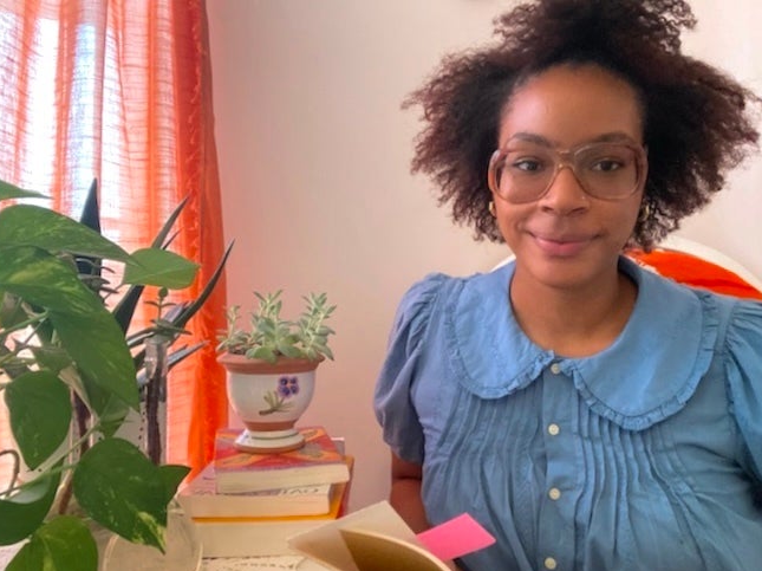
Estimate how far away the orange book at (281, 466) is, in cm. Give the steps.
Edge pixels: (213, 470), (346, 462)
Physical span ≈ 14.1 cm
Span in pixels = √((346 − 213)² + (470 − 462)²) = 133 px
Focal length ≈ 680 px
Distance = focal length × physical span ÷ span in pixels = 680 × 14.1 ÷ 133 = 72.1 cm
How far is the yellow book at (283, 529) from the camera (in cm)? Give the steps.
Edge pixels: (198, 536), (353, 475)
Physical span ≈ 15.8 cm
Span in pixels = √((353 − 198)² + (536 − 475)²) = 167 px
Distance = focal length × physical span ÷ span in pixels = 680 × 15.8 ÷ 167 = 64.3 cm
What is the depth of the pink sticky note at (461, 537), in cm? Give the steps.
Edge pixels: (416, 535), (495, 541)
Physical span ≈ 6.9 cm
Span in pixels = √((495 − 416)² + (541 − 535)²) = 79 px
Distance = focal length × physical span ÷ span in pixels = 680 × 6.9 ÷ 79 = 59.4 cm
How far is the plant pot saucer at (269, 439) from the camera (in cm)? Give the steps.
Edge pixels: (234, 441), (305, 439)
Physical span ≈ 8.0 cm
Span in pixels = √((305 − 234)² + (441 − 439)²) = 71 px
Distance = focal length × physical span ÷ span in pixels = 680 × 8.0 ÷ 71 = 76.6 cm
